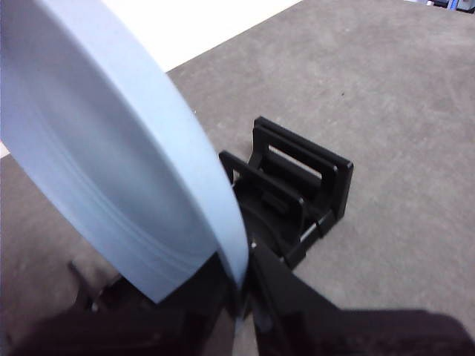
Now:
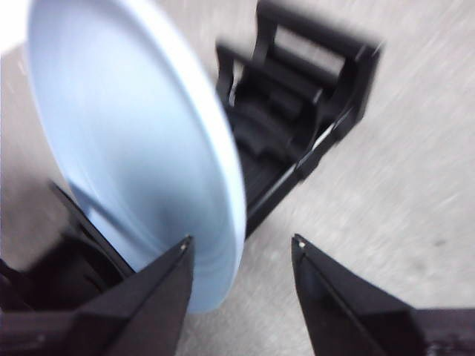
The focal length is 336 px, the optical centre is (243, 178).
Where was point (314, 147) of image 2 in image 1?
[301, 241]
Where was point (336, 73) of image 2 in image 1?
[319, 179]
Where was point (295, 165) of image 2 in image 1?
[285, 256]
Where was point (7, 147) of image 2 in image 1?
[20, 227]
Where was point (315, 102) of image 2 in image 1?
[301, 202]
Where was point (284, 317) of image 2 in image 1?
out of view
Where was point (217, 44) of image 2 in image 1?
[221, 151]
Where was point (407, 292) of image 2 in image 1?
out of view
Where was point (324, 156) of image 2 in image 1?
[310, 248]
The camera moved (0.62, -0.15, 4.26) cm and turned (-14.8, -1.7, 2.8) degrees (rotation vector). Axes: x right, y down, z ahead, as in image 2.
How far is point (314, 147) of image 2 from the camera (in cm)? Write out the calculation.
Same point in image 1: (301, 241)
Lens distortion: small
Without the rotation = (301, 241) rotated by (14.8, 1.7, -2.8) degrees = (311, 150)
Disparity in x = 311 − 314 = -3 px, too small to triangulate
Estimated depth ≈ 28.2 cm
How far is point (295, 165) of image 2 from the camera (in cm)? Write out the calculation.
Same point in image 1: (285, 256)
Lens distortion: small
Without the rotation = (285, 256) rotated by (14.8, 1.7, -2.8) degrees = (296, 166)
Disparity in x = 296 − 295 = 1 px, too small to triangulate
Estimated depth ≈ 27.8 cm
